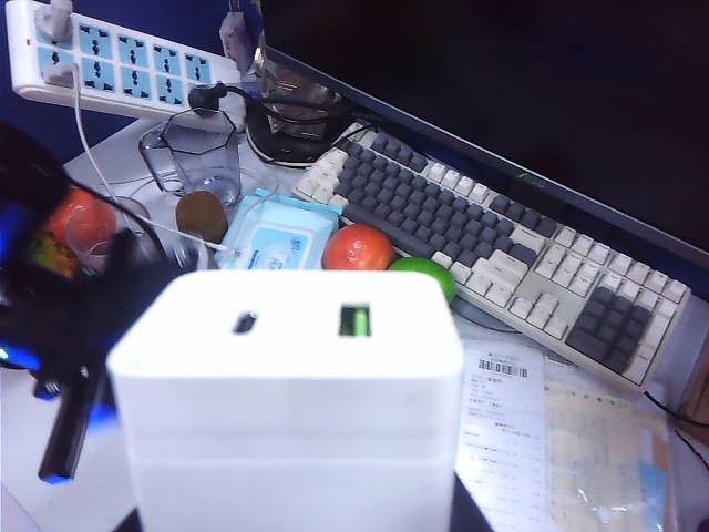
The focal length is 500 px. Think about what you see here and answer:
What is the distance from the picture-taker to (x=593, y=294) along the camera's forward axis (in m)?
0.533

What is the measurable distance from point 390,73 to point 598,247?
29.9 centimetres

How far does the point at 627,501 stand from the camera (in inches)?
17.59

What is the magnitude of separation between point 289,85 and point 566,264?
38.9cm

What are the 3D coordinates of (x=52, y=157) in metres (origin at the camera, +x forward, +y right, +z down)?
(0.264, -0.161, -0.056)

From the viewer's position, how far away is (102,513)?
438 mm

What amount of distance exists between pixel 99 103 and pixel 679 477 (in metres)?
0.708

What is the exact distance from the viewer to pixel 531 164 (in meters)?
0.429

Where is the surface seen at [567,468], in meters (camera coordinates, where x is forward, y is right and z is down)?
(0.461, 0.188, 0.186)

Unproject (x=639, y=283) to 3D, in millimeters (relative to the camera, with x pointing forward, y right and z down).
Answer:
(535, 295, 20)

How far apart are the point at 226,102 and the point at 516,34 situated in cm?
44.4

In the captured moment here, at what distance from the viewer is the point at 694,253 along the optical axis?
1.304 feet

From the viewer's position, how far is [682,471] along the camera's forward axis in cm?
47.5

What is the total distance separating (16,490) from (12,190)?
0.352 m

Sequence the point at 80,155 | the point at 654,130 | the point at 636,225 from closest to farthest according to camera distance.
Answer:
the point at 654,130
the point at 636,225
the point at 80,155

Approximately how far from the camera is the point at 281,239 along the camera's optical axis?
0.562 meters

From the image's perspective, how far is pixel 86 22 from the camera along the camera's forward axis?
56.1 cm

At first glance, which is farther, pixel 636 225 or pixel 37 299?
pixel 636 225

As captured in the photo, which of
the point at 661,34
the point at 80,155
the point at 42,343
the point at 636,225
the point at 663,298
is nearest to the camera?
the point at 42,343

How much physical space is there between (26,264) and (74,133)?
463 mm

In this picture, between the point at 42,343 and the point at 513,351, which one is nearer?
the point at 42,343

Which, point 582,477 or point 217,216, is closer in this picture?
point 582,477

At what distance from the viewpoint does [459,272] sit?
55.3cm
